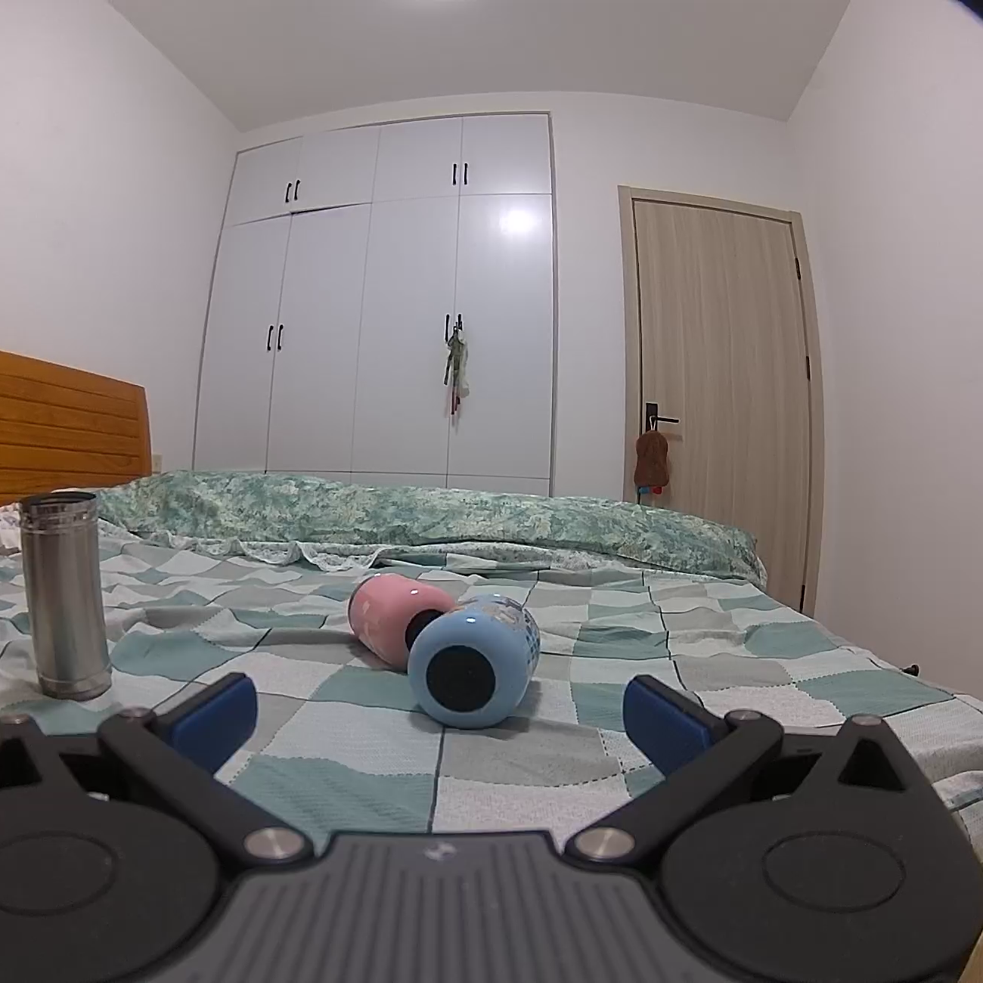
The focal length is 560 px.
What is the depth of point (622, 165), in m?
2.16
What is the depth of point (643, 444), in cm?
220.6
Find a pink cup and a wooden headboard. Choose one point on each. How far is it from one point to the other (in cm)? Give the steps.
Pink cup: pixel (392, 609), depth ~ 49.8 cm
Wooden headboard: pixel (13, 424), depth ~ 141.9 cm
Offset in the image plane ~ 144.1 cm
Depth offset = 141.9 - 49.8 = 92.1 cm
Total distance = sqrt(offset in the image plane**2 + depth offset**2) = sqrt(144.1**2 + 92.1**2) = 171.0 cm
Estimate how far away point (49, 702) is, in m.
0.32
